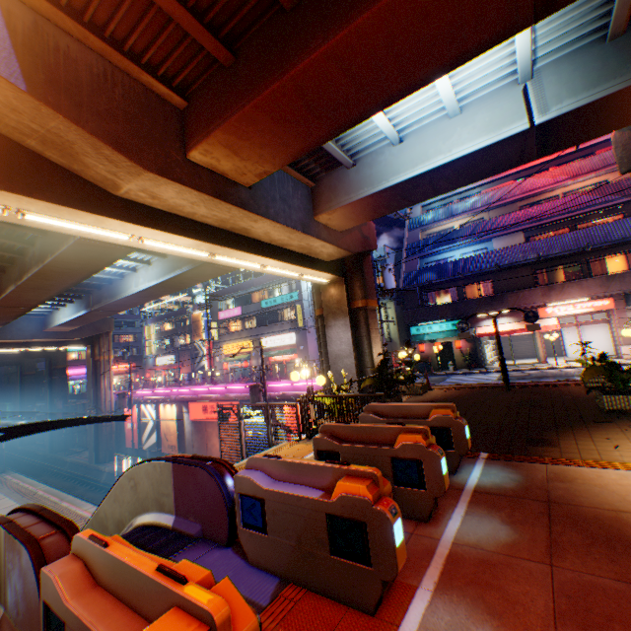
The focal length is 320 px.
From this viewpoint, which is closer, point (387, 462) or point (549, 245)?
point (387, 462)

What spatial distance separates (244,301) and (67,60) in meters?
36.1

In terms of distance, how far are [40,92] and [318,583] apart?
27.9ft

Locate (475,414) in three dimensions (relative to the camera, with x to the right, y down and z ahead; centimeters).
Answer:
(501, 310, 988)

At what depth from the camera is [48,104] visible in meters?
5.56

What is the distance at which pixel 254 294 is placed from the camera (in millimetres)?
40375

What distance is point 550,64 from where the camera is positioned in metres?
8.06

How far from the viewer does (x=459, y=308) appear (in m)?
24.8

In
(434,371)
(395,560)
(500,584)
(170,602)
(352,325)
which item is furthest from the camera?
(434,371)

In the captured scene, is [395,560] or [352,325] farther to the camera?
[352,325]

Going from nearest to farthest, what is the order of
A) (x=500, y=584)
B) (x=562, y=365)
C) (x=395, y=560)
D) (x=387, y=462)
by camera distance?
(x=395, y=560) → (x=500, y=584) → (x=387, y=462) → (x=562, y=365)

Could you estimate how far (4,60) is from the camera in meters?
5.14

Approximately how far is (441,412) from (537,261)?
22.2 m

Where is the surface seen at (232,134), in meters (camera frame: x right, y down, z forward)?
(-1.92, -4.16, 7.26)

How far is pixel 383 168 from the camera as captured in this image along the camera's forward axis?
10.6 metres

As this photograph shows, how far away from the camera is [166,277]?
1819cm

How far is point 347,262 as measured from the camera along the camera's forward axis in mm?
16719

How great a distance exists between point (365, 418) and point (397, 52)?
279 inches

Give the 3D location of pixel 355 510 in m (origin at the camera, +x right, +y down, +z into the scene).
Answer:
(0.39, 1.89, 3.06)

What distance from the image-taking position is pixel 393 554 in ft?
9.29

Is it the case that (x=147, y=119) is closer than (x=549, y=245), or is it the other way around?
(x=147, y=119)

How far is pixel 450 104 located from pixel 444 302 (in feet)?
66.6

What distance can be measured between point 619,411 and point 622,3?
936 centimetres
